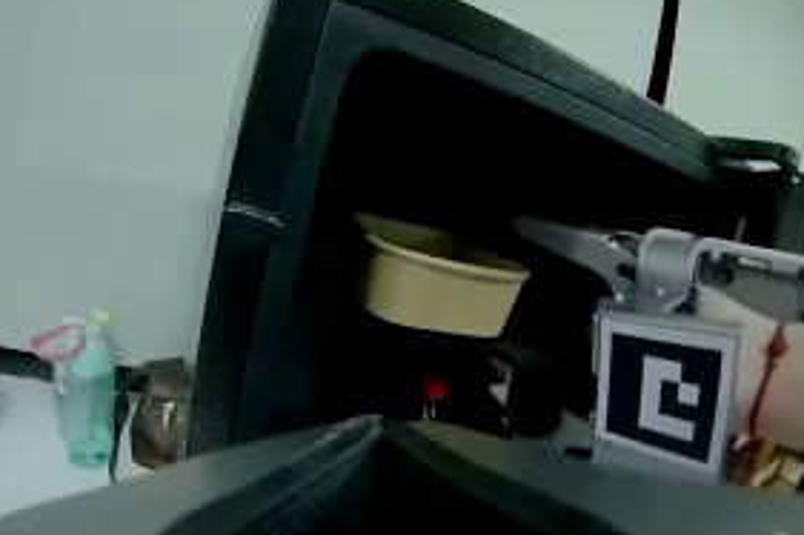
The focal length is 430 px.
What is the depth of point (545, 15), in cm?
83.6
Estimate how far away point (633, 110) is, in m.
0.221
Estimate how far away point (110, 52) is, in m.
0.586
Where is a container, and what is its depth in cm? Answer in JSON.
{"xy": [444, 278], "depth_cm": 25.3}
